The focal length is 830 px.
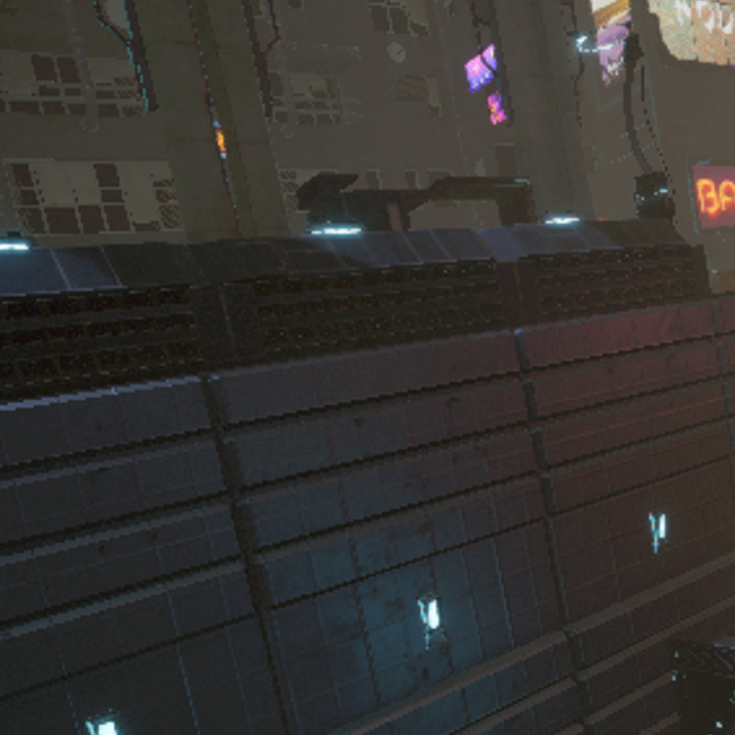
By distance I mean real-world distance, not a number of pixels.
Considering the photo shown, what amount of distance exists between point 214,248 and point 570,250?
7410 millimetres

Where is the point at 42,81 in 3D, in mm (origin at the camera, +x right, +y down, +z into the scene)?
(-7909, -6871, 23660)

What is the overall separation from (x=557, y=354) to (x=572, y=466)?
2221 millimetres

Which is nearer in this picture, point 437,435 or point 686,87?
point 437,435

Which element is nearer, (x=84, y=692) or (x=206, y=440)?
(x=84, y=692)

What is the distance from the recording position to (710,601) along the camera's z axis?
17510 millimetres

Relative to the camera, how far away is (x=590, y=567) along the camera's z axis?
1612cm

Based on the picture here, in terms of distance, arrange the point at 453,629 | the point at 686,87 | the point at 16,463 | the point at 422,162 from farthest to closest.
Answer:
the point at 686,87, the point at 422,162, the point at 453,629, the point at 16,463

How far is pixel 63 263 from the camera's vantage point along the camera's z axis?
42.4 feet

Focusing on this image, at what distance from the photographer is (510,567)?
15.1 metres

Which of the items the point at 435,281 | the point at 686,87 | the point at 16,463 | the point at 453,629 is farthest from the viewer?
the point at 686,87

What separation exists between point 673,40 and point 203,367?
29.6 m

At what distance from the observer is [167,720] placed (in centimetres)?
1177

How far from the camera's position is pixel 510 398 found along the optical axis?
1539 centimetres

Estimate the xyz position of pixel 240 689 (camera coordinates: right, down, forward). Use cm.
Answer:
(-191, 491, 1233)

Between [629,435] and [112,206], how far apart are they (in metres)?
15.1

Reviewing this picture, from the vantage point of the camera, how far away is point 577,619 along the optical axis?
16042mm

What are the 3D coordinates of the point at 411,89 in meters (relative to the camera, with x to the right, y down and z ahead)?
(1.65, -8.78, 28.94)

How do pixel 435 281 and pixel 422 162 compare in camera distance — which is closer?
pixel 435 281

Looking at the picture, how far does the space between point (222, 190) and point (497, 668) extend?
35.8 ft

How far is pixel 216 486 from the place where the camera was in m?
12.4

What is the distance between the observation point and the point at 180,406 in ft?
40.6

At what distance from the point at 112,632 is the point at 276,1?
20.9 metres
